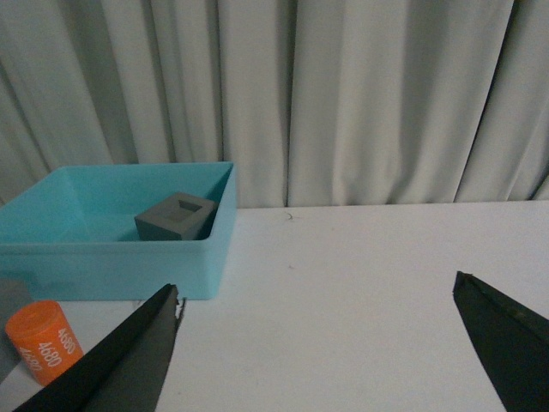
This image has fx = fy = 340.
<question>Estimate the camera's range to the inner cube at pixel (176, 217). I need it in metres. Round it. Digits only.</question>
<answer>0.49</answer>
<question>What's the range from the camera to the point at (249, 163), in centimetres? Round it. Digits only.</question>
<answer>60</answer>
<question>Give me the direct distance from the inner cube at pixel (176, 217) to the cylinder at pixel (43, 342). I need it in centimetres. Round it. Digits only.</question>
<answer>22</answer>
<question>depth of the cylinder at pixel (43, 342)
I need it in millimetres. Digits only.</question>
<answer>321</answer>
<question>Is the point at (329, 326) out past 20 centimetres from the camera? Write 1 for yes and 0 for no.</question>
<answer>1</answer>
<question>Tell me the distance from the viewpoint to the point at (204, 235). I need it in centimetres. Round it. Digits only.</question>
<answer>49</answer>
